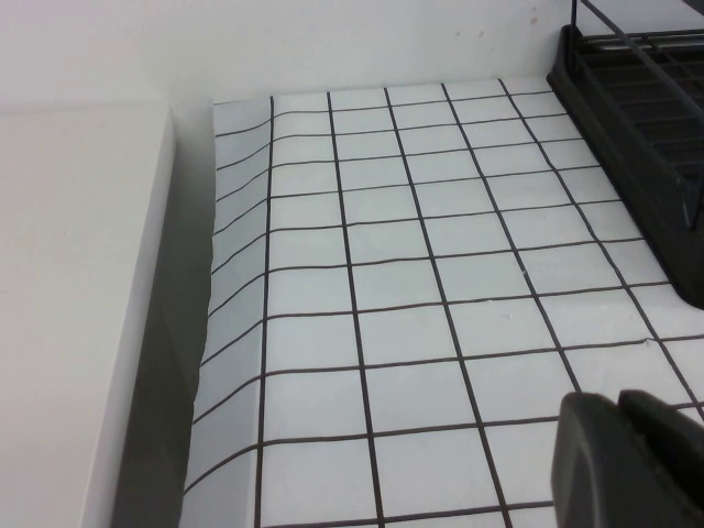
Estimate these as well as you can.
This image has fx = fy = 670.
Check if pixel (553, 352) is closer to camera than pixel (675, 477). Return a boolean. false
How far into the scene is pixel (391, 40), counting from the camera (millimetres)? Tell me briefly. The image puts pixel (391, 40) at a depth of 596 mm.
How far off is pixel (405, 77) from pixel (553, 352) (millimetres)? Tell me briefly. From pixel (553, 352) to pixel (405, 77) it is 341 mm.
